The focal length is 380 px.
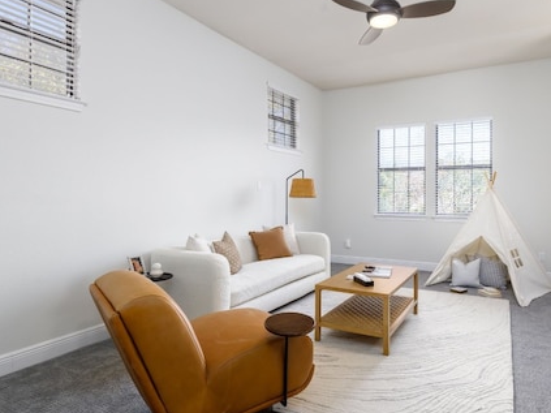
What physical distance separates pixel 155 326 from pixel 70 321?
5.96 feet

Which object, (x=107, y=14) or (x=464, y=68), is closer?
(x=107, y=14)

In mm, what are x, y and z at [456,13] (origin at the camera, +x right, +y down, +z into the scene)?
(1864, -1978, 3720)

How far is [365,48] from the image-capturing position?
4.68 meters

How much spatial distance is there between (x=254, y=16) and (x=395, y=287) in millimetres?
3052

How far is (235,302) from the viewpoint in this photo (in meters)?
3.29

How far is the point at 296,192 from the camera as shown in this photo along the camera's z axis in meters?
5.17

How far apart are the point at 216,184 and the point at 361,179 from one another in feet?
9.70

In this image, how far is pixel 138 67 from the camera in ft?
11.5

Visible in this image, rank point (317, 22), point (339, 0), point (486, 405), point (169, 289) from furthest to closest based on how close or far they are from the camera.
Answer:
point (317, 22) → point (169, 289) → point (339, 0) → point (486, 405)

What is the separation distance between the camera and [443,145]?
18.8ft

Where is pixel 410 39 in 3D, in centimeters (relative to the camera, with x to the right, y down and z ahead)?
(162, -199, 436)

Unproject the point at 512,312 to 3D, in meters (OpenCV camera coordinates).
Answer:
(2.44, 1.08, 3.74)

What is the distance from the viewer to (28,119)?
2.76m

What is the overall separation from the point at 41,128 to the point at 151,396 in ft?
6.96

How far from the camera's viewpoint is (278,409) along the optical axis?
2.14 m

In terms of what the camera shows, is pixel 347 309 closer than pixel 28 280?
No

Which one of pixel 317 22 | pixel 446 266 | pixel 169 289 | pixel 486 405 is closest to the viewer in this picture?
pixel 486 405

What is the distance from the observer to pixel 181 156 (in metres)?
3.97

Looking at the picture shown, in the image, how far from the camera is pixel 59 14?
2.94m

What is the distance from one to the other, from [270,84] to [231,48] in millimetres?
899

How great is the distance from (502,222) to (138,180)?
423 cm

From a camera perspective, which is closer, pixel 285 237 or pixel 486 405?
pixel 486 405
